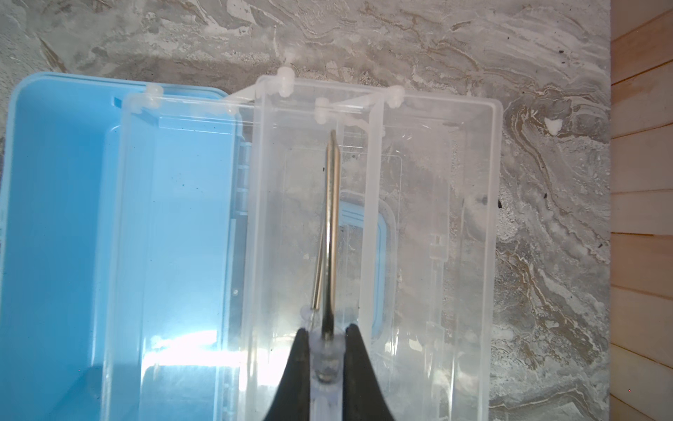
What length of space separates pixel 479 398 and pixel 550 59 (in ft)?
1.168

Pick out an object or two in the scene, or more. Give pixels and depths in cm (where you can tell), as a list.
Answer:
- slim clear-handled steel screwdriver (332, 218)
- light blue plastic box (54, 218): 18.7 cm

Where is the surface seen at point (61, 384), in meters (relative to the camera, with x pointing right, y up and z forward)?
(-0.221, -0.142, 0.199)

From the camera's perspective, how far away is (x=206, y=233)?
23.4 cm

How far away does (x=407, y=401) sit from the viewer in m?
0.245

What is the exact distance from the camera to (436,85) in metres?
0.253

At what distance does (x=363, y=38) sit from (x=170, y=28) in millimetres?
198

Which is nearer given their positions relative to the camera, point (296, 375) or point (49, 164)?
point (296, 375)

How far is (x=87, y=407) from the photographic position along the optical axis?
0.702 feet

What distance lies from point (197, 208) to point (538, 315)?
0.378m

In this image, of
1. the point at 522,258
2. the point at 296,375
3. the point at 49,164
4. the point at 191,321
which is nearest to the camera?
the point at 296,375

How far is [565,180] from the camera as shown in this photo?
0.260 meters

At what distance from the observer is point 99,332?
22.9 centimetres

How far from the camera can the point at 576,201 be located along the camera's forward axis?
0.855 feet

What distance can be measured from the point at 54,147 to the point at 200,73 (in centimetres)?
13.2

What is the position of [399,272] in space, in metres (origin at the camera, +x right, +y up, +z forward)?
(0.084, -0.065, 0.247)

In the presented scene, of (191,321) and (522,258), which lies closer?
(191,321)

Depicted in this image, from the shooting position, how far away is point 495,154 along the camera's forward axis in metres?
0.256
